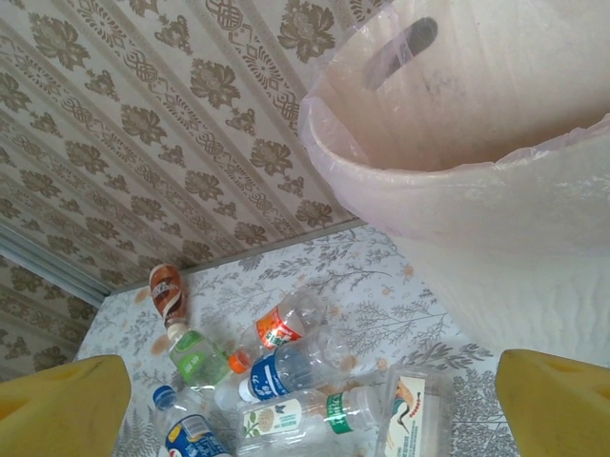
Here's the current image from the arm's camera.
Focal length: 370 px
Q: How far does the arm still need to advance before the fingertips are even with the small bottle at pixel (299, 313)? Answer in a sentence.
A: To be level with the small bottle at pixel (299, 313), the gripper must still advance 335 mm.
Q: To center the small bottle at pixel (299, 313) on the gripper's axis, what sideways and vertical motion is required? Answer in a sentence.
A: The in-plane displacement from the gripper axis to the small bottle at pixel (299, 313) amounts to 9 mm left and 243 mm down.
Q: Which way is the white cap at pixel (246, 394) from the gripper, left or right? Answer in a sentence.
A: To reach the white cap at pixel (246, 394), the hand has to go left.
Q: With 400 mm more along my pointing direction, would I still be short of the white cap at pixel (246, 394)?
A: nope
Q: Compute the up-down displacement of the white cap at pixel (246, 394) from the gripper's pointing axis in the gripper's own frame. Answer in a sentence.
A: The gripper's vertical error to the white cap at pixel (246, 394), expressed in its own frame, is 330 mm down.
